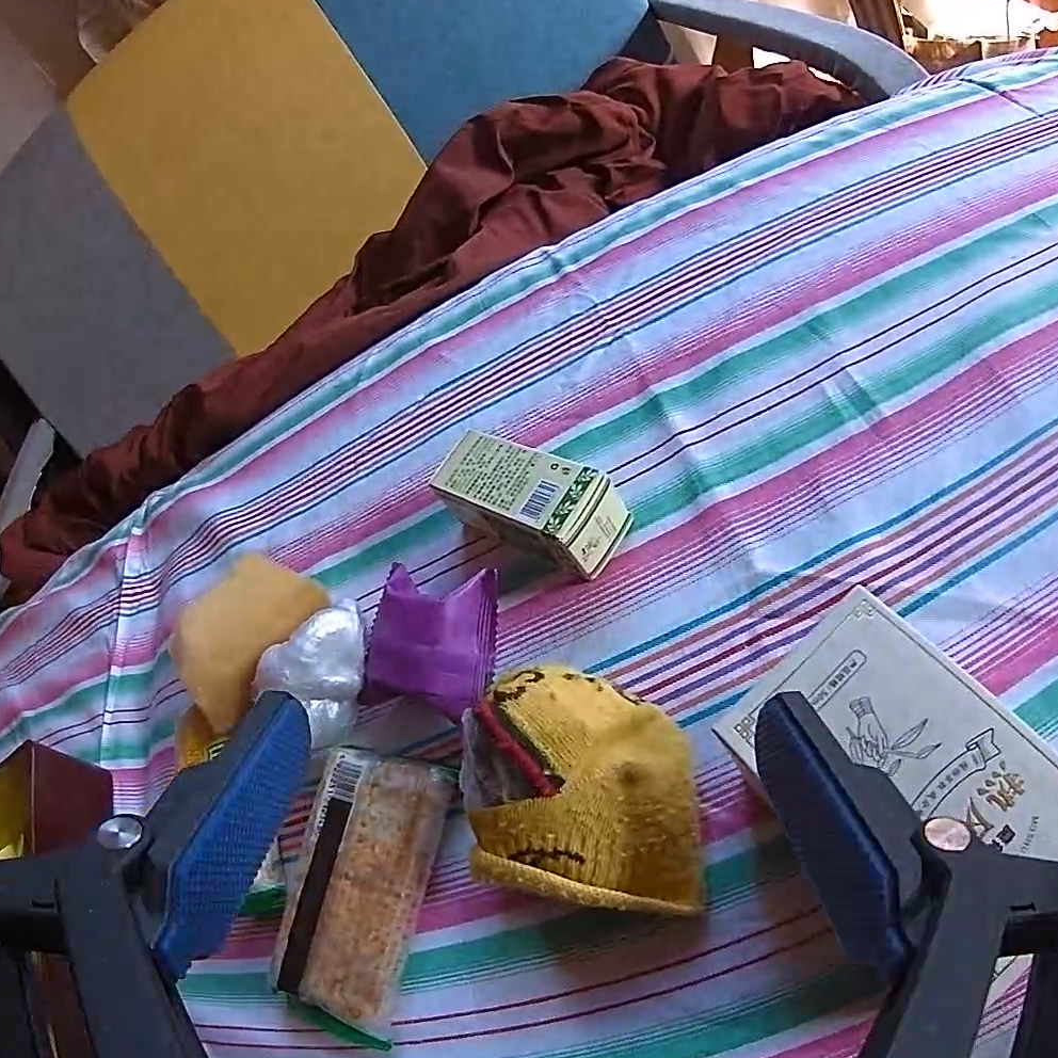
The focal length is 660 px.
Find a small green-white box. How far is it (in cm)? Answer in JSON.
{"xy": [559, 508], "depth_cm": 22.3}
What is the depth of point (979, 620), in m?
0.165
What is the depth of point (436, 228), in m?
0.472
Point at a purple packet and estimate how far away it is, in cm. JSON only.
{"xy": [429, 647], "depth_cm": 21.2}
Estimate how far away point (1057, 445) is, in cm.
17.7
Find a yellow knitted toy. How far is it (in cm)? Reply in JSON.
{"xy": [607, 831], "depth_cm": 15.4}
